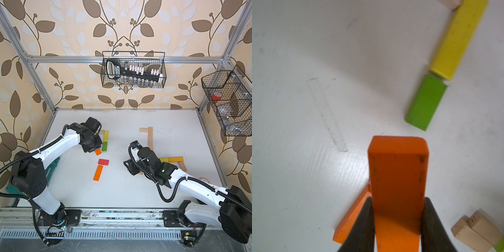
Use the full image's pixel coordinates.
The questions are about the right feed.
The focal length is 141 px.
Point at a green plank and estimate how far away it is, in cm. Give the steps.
Pixel: (426, 101)
Endpoints: (415, 95), (437, 106)
Apparent size = √((437 - 415)² + (106 - 95)²) = 25 px
Actual size ≈ 3.1 cm
Depth = focal length × actual size / apparent size = 141 × 3.1 / 25 = 17.5 cm
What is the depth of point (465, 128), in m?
0.203
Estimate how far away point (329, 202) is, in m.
0.195
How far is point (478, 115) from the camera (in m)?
0.201
